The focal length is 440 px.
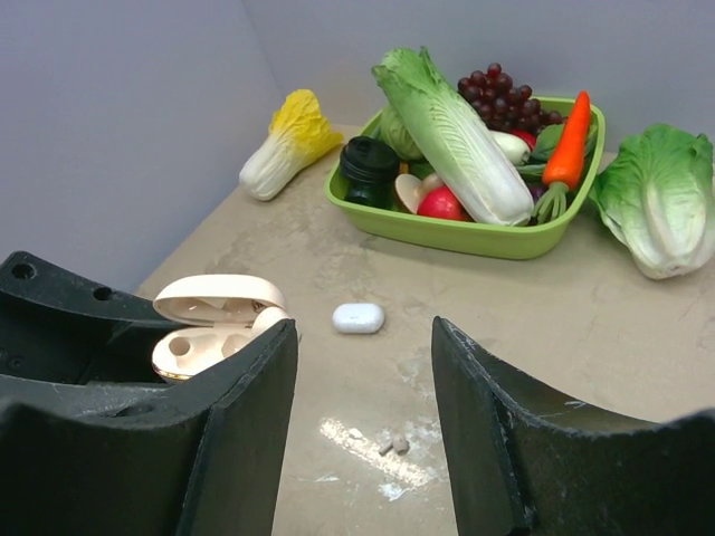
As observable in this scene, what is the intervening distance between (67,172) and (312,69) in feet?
1.510

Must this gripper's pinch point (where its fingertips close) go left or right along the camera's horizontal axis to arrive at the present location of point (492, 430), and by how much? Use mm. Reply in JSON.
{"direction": "right", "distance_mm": 23}

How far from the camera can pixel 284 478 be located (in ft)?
1.527

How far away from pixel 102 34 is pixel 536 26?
61.4cm

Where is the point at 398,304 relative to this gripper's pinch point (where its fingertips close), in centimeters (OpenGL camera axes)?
(4.3, -2.0, -42.2)

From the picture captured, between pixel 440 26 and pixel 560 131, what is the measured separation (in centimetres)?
24.0

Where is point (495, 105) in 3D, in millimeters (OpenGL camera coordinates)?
(176, 231, -595)

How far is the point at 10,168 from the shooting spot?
0.584m

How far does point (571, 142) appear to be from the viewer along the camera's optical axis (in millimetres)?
528

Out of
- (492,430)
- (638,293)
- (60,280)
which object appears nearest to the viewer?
(492,430)

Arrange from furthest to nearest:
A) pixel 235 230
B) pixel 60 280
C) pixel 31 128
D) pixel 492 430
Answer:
pixel 235 230
pixel 31 128
pixel 60 280
pixel 492 430

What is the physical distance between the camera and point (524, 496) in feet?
0.213

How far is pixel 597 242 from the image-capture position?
550mm

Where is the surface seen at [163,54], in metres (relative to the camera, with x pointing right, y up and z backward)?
(-0.332, 0.361, -0.712)

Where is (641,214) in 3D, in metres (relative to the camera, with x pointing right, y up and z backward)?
(0.305, 0.066, -0.481)

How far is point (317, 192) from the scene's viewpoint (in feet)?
2.530

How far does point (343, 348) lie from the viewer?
0.551 metres

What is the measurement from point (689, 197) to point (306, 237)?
1.647 ft

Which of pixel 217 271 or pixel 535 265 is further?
pixel 217 271

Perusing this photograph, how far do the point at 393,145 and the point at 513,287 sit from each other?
0.276 meters

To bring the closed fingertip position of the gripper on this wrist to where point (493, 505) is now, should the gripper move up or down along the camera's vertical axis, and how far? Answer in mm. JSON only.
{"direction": "down", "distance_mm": 23}

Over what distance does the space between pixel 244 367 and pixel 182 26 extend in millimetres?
812

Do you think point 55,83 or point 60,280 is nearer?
point 60,280

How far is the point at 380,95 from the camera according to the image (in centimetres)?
80.1

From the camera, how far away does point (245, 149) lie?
0.892m

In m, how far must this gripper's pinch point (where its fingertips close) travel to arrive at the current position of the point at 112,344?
0.120
